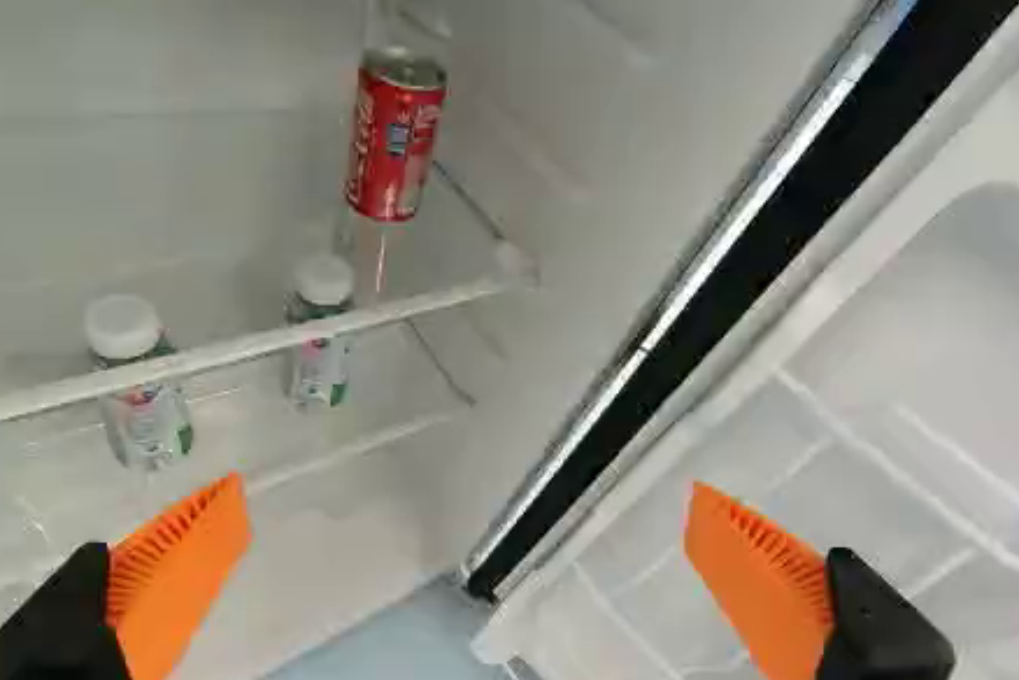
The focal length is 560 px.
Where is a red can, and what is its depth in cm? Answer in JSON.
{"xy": [401, 85], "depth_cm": 33.8}
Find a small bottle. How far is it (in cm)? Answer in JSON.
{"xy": [150, 427], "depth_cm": 38.0}
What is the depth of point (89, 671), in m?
0.106
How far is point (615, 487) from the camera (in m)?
0.351
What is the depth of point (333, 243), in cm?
60.8
